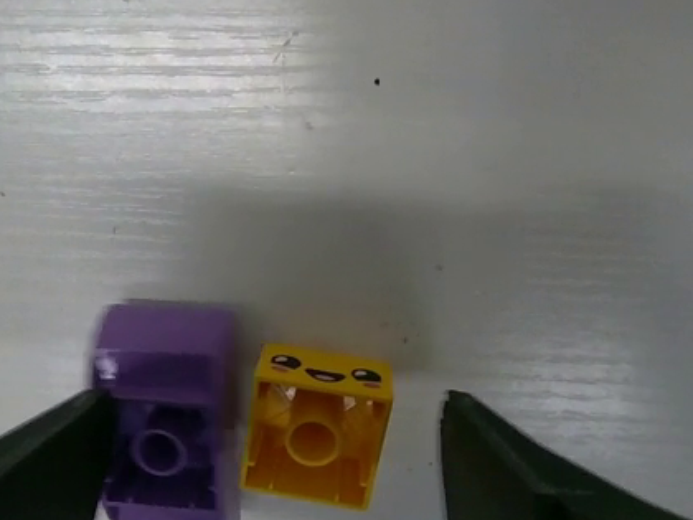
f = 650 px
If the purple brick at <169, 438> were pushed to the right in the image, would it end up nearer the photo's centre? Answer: yes
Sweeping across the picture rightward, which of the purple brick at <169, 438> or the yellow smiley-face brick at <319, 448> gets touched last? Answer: the yellow smiley-face brick
